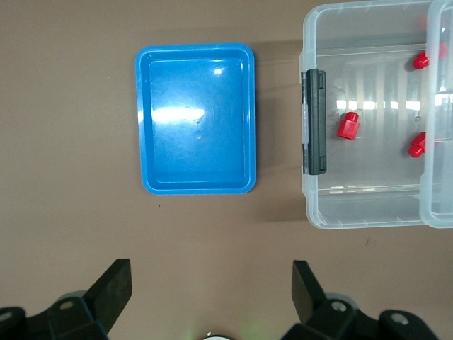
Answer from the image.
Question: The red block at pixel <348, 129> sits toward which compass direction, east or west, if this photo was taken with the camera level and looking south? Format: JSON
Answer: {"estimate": "west"}

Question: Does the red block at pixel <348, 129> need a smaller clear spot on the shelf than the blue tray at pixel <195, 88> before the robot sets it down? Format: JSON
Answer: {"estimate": "yes"}

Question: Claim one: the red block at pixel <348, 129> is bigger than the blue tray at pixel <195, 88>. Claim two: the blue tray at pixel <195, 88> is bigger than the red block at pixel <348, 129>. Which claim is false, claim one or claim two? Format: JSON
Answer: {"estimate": "claim one"}

